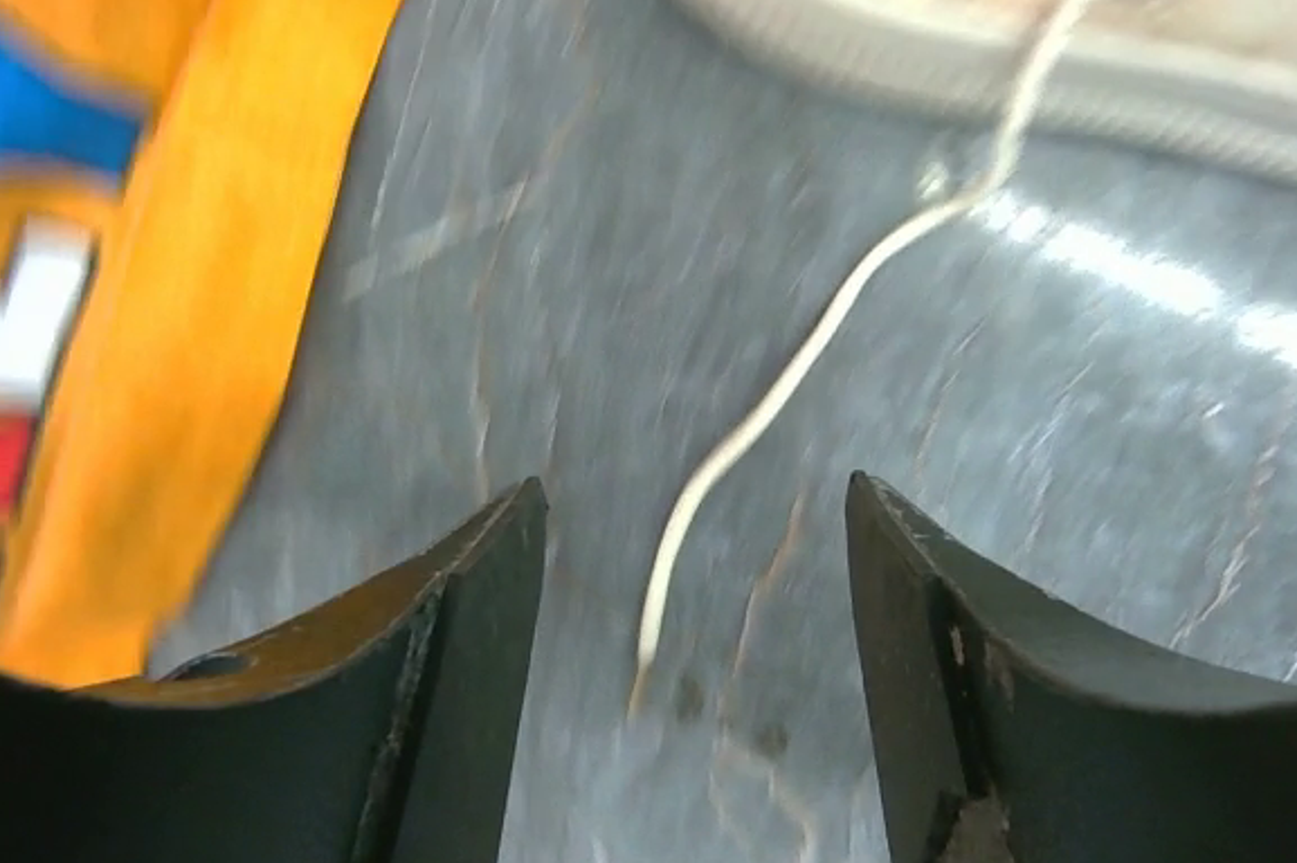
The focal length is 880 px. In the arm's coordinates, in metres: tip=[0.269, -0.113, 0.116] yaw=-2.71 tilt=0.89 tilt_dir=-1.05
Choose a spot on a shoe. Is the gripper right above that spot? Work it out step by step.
Shoe: at (1244, 37)
Where the gripper would land: (743, 456)
Error right in the picture ≈ 0.116 m
Error up in the picture ≈ 0.097 m
Picture right, in the arm's axes = (cos(yaw), sin(yaw)) = (cos(-2.71), sin(-2.71)) = (-0.908, -0.418)
Picture up, in the arm's axes = (-sin(yaw), cos(yaw)) = (0.418, -0.908)
Move = error right × picture right + error up × picture up = 0.116 × (-0.908, -0.418) + 0.097 × (0.418, -0.908) = (-0.065, -0.137) m
Goal = tip + move = (0.269, -0.113) + (-0.065, -0.137) = (0.204, -0.250) m
Length of the move = √((-0.065)² + (-0.137)²) = 0.152 m
Lined up (within 0.02 m)? 0.152 ≥ 0.02, so no
